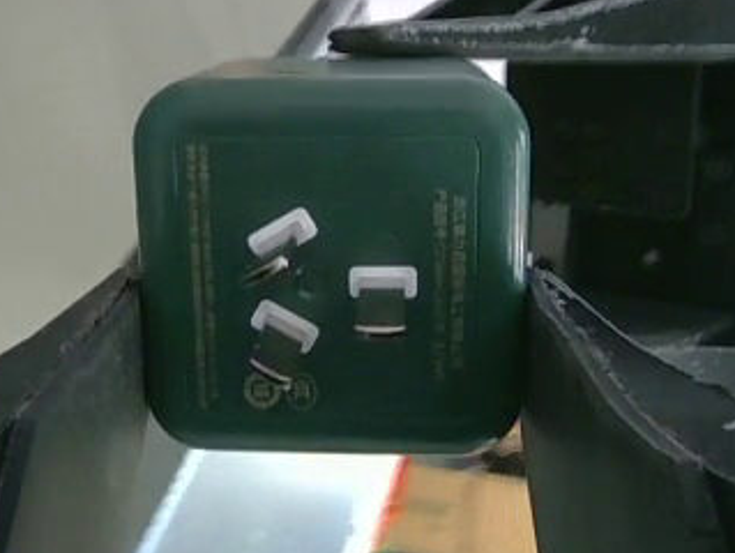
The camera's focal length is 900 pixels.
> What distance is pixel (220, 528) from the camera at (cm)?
65.5 cm
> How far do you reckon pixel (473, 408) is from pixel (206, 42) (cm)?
45.8 cm
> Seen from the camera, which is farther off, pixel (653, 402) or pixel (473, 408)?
pixel (473, 408)
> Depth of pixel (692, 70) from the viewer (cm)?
20.5 cm
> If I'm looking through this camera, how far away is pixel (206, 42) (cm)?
54.2 cm
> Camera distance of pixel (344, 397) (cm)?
12.9 cm
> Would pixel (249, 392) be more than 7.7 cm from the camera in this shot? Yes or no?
yes
